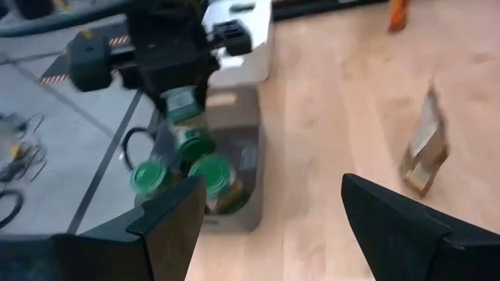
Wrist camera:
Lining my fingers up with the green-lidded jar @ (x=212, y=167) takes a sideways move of 0.05 m left.
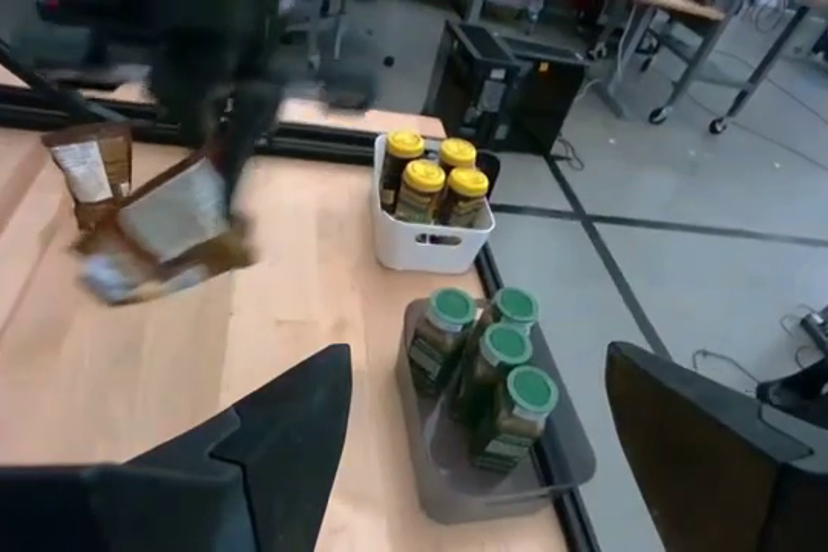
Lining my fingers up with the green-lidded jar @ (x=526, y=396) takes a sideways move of 0.07 m right.
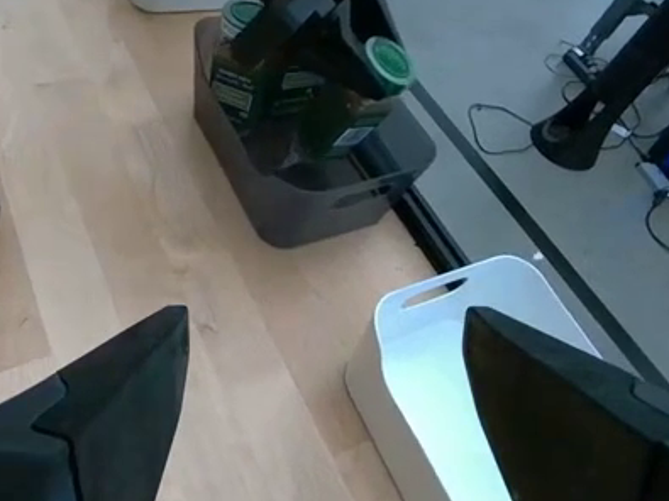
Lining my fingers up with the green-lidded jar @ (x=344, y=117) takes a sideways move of 0.04 m right.
